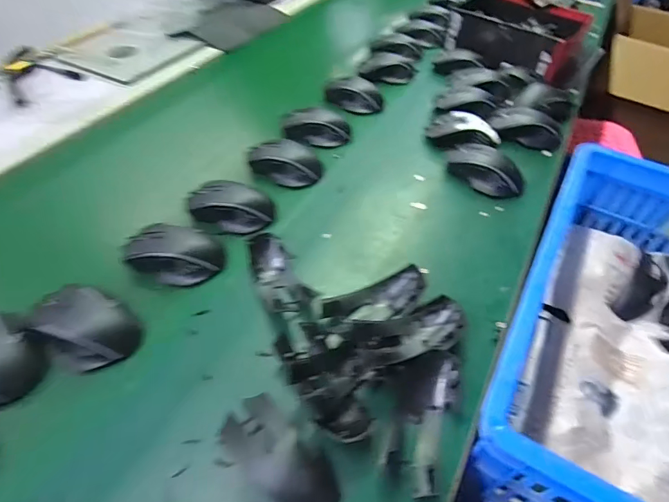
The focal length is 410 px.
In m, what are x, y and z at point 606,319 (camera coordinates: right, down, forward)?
(0.351, 0.088, 0.513)

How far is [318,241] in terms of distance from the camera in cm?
51.6

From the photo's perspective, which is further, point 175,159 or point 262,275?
point 175,159

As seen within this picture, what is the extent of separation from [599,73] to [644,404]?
1.088 m

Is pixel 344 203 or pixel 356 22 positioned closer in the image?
pixel 344 203

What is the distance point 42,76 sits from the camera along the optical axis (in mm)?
762

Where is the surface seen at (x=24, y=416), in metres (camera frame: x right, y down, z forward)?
(-0.279, 0.149, 0.391)

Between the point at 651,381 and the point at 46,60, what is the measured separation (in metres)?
1.093

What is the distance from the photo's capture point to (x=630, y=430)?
0.446 m

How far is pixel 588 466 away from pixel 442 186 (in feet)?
1.217

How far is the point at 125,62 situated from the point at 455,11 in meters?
0.657

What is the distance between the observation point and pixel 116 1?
0.965 m

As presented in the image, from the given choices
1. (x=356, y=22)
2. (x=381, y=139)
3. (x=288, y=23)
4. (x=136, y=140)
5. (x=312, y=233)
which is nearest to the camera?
(x=312, y=233)

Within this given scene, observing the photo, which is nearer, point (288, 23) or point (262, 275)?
point (262, 275)

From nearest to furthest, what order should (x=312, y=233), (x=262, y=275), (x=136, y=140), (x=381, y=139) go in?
(x=262, y=275)
(x=312, y=233)
(x=381, y=139)
(x=136, y=140)

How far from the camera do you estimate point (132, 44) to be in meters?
0.851

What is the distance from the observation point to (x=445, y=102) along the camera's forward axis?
2.279ft

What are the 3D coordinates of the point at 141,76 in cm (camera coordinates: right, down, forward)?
(-35.2, -31.9, 76.6)

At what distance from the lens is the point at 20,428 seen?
386 mm

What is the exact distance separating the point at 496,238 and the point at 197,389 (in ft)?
1.263

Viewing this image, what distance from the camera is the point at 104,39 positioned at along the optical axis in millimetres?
862

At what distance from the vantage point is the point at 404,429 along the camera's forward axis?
0.370 m
